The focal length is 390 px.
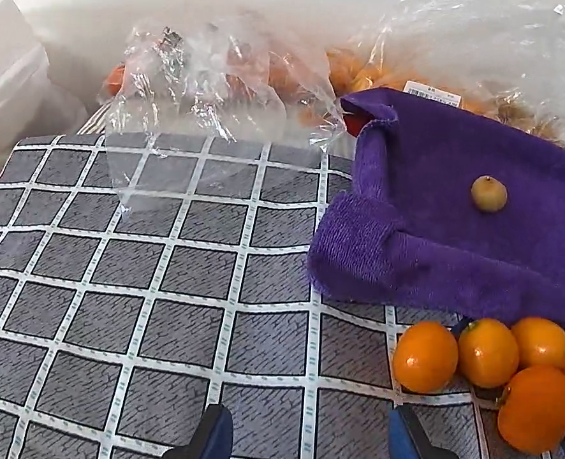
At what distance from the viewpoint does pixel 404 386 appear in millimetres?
158

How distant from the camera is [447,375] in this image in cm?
15.2

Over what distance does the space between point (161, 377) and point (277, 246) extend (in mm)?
98

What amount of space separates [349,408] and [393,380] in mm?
30

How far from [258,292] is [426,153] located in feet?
0.658

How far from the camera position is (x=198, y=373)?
164mm

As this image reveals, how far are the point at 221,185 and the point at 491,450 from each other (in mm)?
221

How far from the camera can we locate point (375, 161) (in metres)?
0.236

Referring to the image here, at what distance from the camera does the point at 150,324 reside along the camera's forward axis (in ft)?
0.592

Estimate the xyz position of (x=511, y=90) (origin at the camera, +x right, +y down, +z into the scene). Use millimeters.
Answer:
(256, -176, 382)

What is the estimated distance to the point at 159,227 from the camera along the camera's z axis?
0.758ft

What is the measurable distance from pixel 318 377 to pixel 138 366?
0.271 ft

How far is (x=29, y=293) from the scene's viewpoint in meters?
0.188

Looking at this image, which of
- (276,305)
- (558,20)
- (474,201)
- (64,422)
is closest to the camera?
(64,422)

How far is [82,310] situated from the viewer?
0.603 feet

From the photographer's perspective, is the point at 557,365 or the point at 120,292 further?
the point at 120,292

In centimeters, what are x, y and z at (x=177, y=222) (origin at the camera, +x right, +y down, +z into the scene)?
(-6.4, -0.6, 23.5)

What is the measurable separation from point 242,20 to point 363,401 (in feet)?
1.074

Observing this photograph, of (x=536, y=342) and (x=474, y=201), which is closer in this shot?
(x=536, y=342)

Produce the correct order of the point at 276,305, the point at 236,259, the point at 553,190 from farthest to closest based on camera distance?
the point at 553,190
the point at 236,259
the point at 276,305

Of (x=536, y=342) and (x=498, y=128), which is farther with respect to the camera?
(x=498, y=128)

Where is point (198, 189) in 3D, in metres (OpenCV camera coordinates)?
(-0.055, -0.028, 0.255)

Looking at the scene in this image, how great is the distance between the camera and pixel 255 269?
21.2 centimetres
